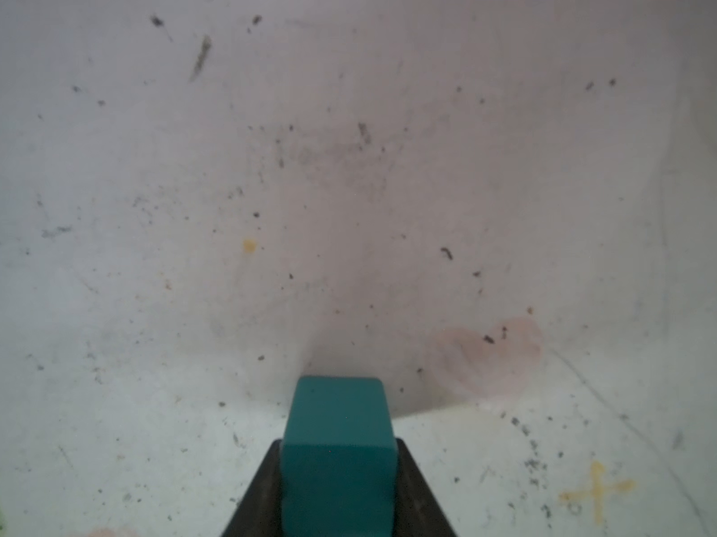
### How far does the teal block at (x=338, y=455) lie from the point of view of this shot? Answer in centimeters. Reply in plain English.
The teal block at (x=338, y=455) appears at a camera distance of 7.3 cm.

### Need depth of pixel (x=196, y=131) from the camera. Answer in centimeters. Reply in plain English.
The photo places pixel (x=196, y=131) at a depth of 8.8 cm.

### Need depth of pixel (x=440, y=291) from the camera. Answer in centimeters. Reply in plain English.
From the viewpoint of this photo, pixel (x=440, y=291) is 9.9 cm away.

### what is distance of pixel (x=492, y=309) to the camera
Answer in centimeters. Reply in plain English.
Measured from the camera, pixel (x=492, y=309) is 10.0 cm away.

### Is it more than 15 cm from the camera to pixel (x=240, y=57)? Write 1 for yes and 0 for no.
0

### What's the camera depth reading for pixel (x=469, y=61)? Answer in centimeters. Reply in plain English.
In this image, the depth of pixel (x=469, y=61) is roughly 8.7 cm.

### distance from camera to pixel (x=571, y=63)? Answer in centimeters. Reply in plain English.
In this image, the depth of pixel (x=571, y=63) is roughly 8.8 cm.

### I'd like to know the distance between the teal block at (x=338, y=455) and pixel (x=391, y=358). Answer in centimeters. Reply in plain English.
Pixel (x=391, y=358) lies at a distance from the teal block at (x=338, y=455) of about 3.7 cm.

